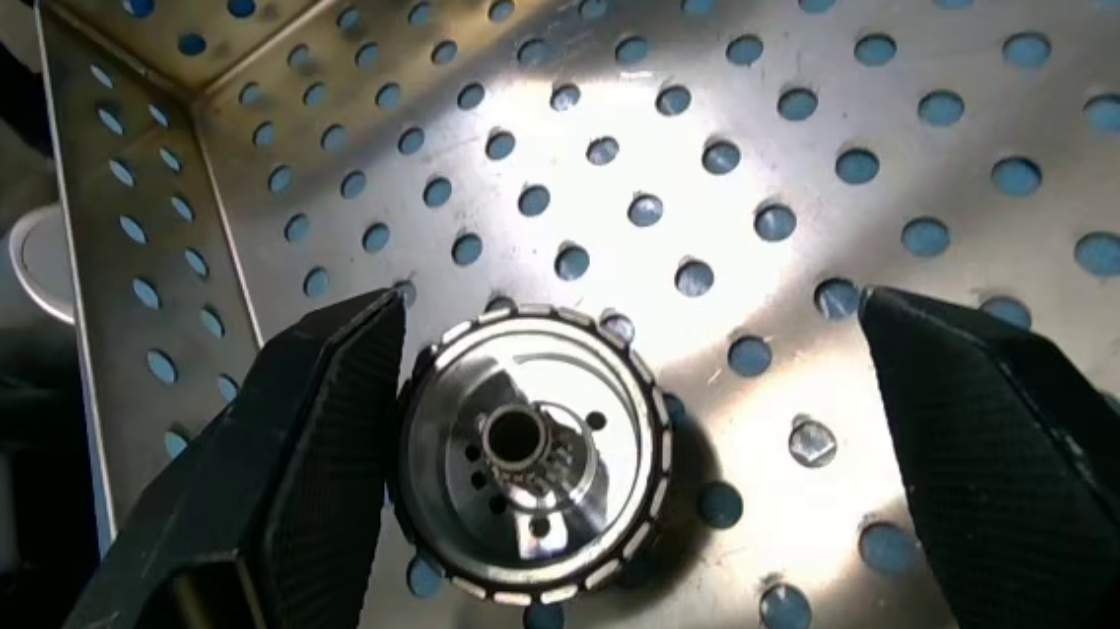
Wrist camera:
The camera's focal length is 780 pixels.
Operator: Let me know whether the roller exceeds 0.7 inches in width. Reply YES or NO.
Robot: YES
